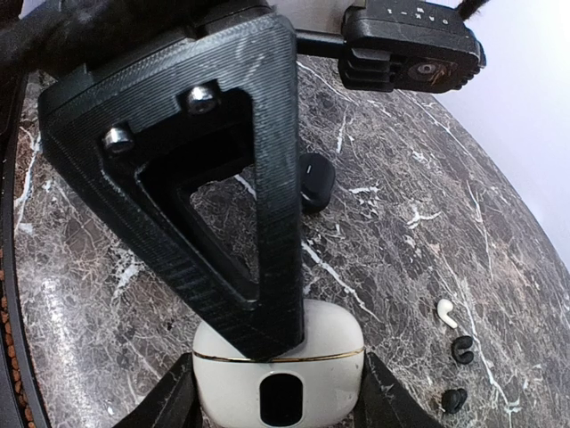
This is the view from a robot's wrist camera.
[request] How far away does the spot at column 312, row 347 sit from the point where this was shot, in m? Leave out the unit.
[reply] 0.079
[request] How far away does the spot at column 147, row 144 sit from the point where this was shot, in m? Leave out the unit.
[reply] 0.068
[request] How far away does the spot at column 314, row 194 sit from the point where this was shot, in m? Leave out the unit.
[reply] 0.250
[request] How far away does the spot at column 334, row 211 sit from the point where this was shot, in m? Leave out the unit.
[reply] 0.276
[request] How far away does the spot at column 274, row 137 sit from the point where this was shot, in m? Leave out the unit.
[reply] 0.067
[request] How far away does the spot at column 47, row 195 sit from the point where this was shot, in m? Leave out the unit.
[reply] 0.196
